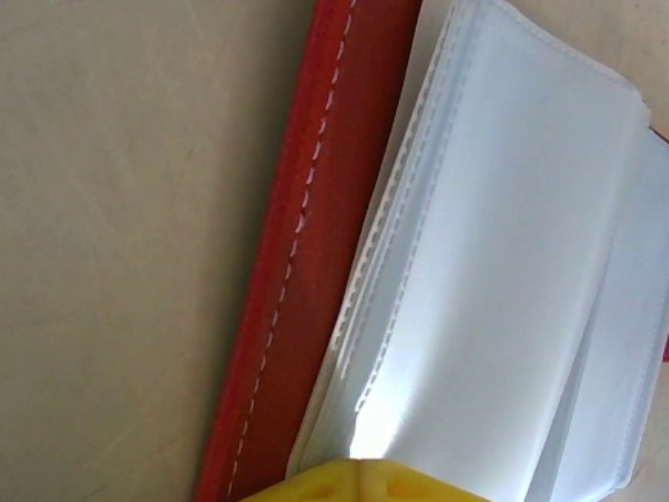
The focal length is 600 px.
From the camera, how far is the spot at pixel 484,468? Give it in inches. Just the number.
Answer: 4.0
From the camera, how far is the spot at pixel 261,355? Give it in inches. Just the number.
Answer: 2.9
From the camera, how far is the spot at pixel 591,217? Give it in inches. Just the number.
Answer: 4.1
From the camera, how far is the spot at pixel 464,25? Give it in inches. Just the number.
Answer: 2.9
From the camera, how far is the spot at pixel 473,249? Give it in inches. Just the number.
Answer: 3.4
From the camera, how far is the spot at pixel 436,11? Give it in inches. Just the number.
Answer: 3.0
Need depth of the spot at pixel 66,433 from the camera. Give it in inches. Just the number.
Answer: 2.5
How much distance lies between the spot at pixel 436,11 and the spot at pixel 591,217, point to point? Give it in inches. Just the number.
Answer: 1.9
